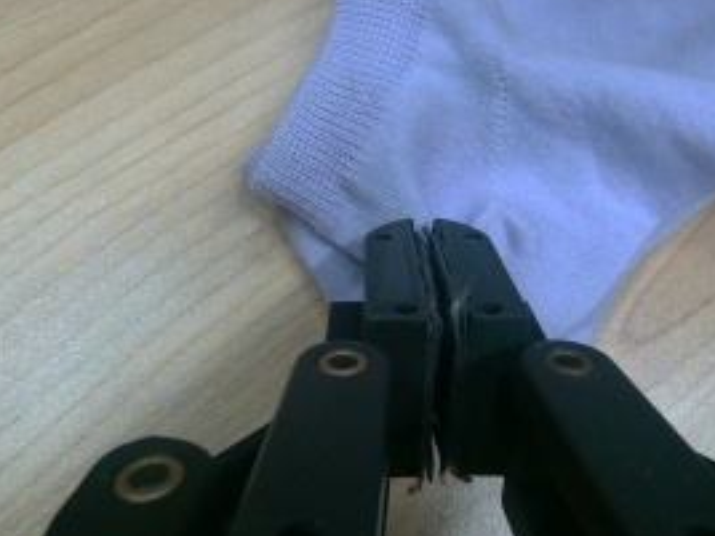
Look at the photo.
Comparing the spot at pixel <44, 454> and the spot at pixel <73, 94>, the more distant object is the spot at pixel <73, 94>.
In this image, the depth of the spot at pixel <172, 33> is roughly 130 millimetres.
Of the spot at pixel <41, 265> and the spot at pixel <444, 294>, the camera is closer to the spot at pixel <444, 294>.
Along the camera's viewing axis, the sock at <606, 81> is 116 millimetres out.
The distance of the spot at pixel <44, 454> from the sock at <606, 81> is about 126 millimetres.
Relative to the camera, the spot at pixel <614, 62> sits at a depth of 125 millimetres.
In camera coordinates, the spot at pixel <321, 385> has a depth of 65 millimetres.
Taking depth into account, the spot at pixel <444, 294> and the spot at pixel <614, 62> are 80 millimetres apart.
